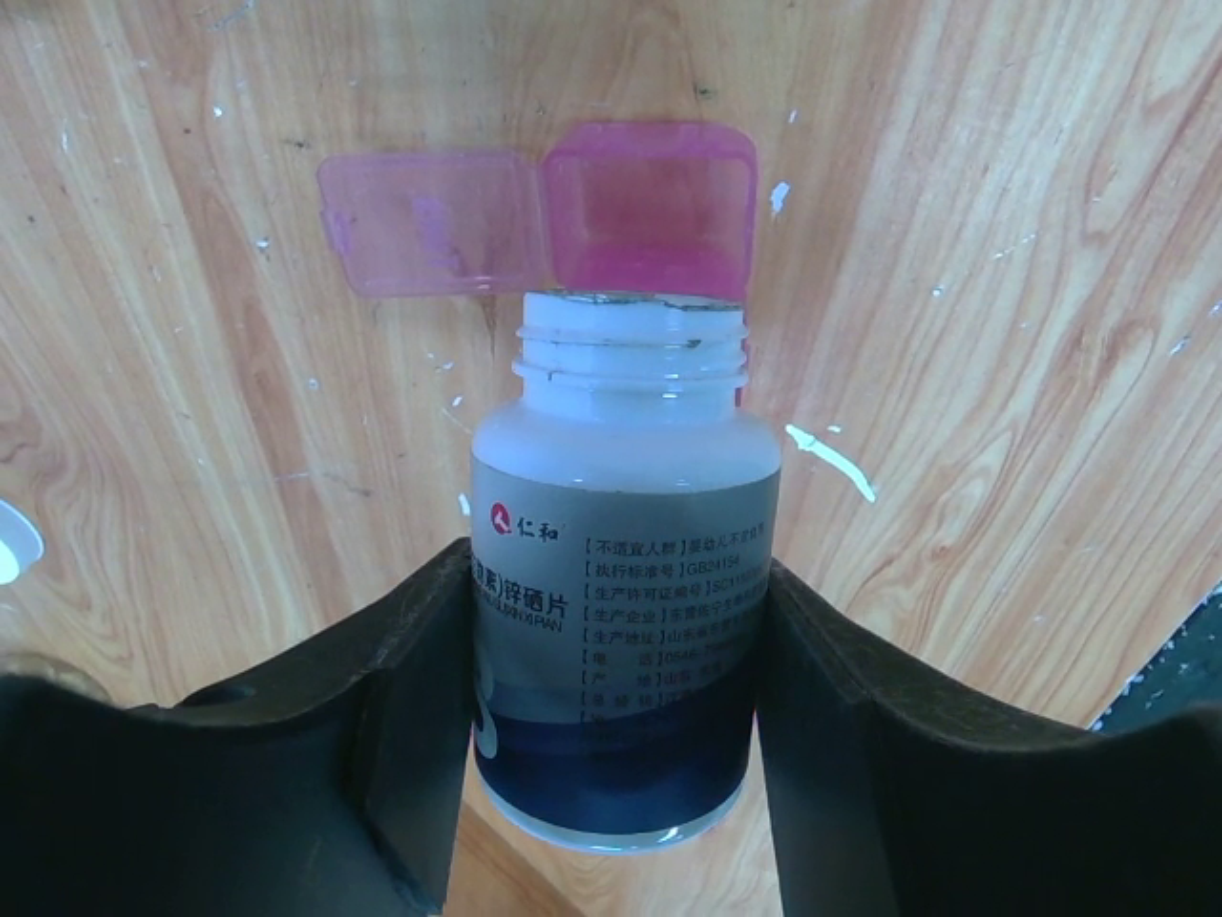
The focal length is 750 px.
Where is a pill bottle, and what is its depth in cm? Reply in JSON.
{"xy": [625, 482], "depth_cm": 10.1}
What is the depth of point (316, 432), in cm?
21.3
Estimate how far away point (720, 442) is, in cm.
10.7
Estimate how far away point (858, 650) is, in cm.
9.2
